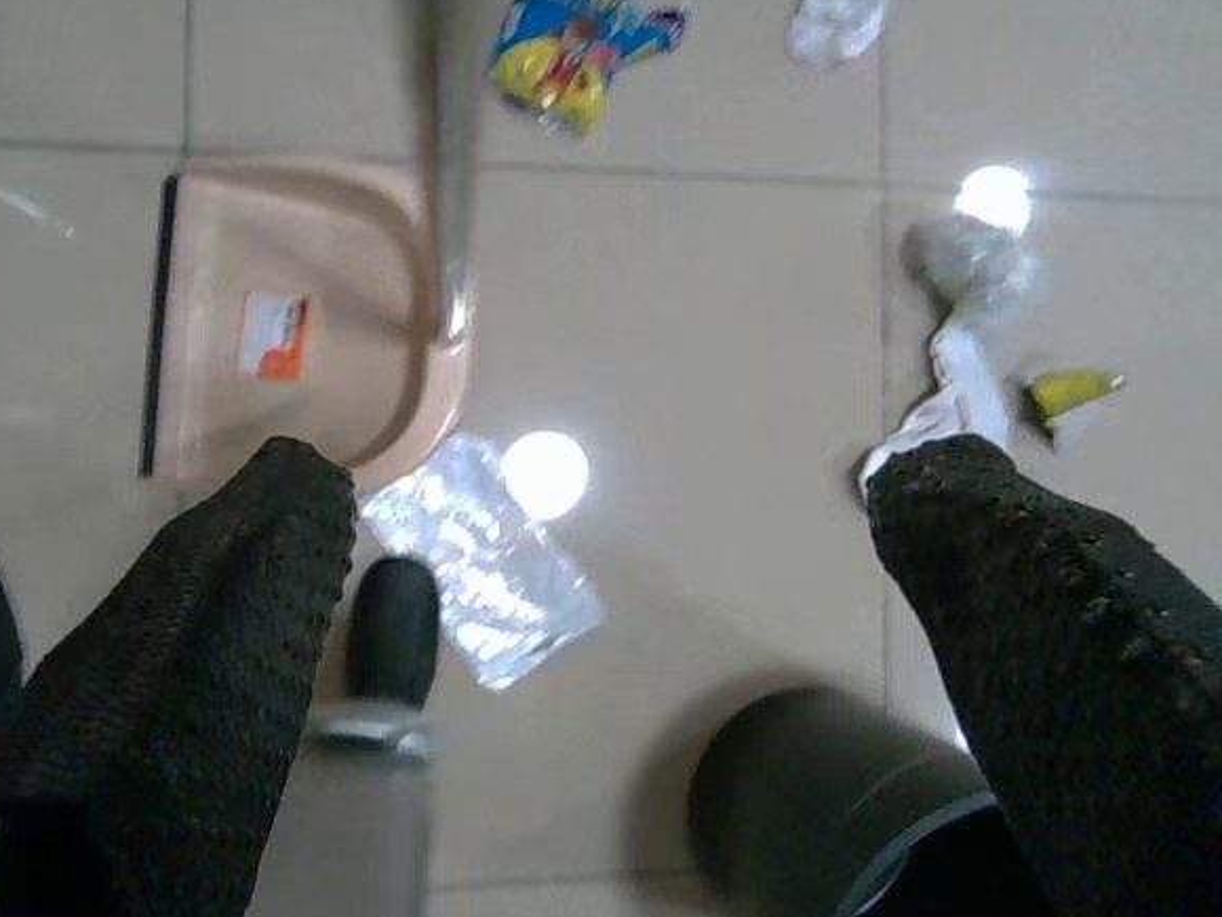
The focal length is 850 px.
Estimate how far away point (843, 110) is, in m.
0.684
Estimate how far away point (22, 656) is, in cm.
61.4
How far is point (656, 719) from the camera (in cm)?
67.8
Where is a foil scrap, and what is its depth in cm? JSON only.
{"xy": [485, 551], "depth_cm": 65.3}
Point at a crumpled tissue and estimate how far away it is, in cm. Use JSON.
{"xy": [837, 20], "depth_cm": 67.9}
